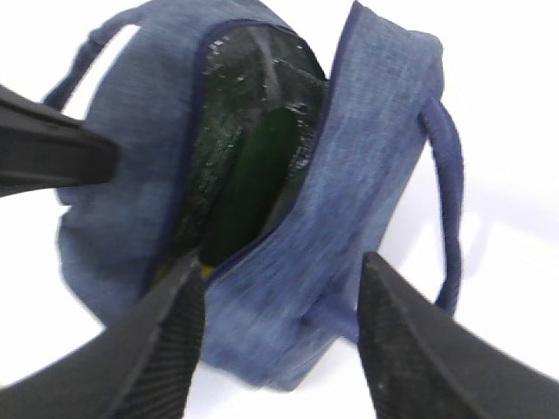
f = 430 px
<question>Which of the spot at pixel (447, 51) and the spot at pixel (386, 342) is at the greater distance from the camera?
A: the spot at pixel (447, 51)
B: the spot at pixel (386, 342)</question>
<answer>A: the spot at pixel (447, 51)</answer>
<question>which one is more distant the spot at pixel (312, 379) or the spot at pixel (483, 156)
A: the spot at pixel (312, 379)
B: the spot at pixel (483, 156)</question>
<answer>B: the spot at pixel (483, 156)</answer>
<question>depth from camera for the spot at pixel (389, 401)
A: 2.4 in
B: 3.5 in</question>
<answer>B: 3.5 in</answer>
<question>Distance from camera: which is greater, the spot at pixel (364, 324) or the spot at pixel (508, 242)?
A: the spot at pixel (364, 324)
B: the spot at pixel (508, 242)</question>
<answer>B: the spot at pixel (508, 242)</answer>
